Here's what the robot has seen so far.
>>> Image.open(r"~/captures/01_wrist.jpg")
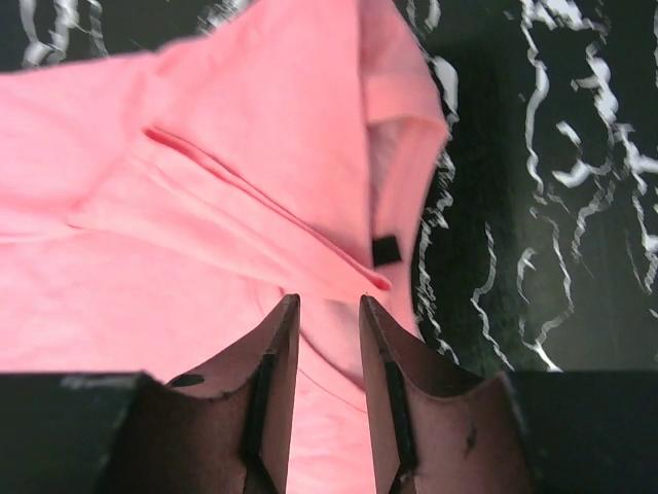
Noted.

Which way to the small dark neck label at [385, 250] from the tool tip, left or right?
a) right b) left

a

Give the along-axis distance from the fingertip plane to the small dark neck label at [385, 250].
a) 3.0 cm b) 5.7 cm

b

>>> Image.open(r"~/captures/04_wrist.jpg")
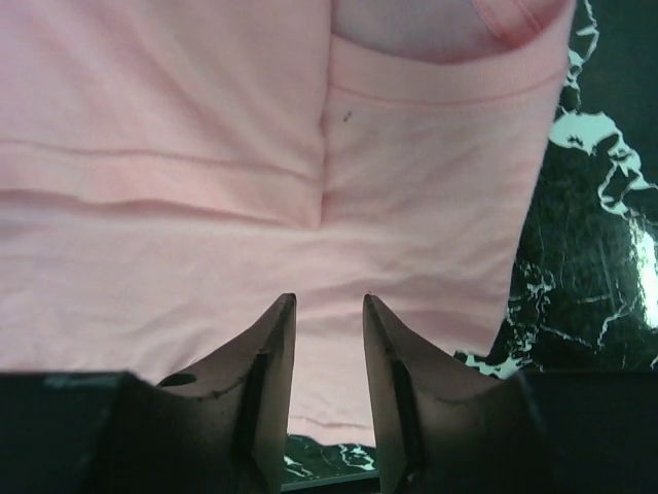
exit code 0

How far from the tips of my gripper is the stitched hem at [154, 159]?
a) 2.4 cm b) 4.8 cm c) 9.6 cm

c

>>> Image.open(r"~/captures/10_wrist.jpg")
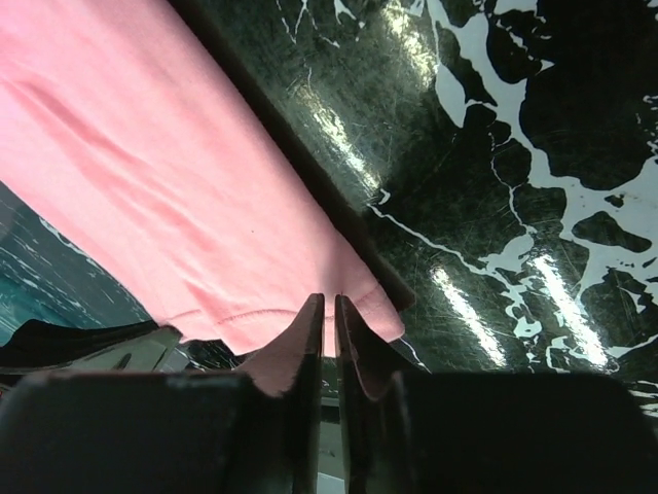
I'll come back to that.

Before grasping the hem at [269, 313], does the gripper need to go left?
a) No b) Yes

b

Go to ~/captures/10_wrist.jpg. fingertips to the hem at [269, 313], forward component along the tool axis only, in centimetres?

2.5 cm.

